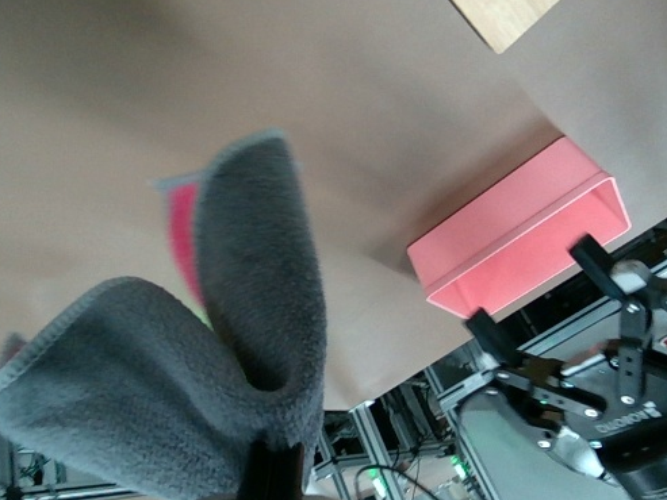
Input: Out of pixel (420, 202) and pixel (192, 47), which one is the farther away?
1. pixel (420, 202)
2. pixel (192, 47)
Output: 1
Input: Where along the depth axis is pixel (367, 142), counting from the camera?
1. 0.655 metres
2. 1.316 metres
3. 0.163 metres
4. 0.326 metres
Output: 1
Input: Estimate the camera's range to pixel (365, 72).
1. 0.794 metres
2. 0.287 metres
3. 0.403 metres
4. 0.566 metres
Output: 4
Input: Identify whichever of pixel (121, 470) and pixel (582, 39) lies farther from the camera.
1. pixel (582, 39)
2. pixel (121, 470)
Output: 1
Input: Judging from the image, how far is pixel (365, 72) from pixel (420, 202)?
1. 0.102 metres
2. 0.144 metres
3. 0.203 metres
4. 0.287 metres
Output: 4
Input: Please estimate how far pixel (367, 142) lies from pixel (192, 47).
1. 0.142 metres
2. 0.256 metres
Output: 2
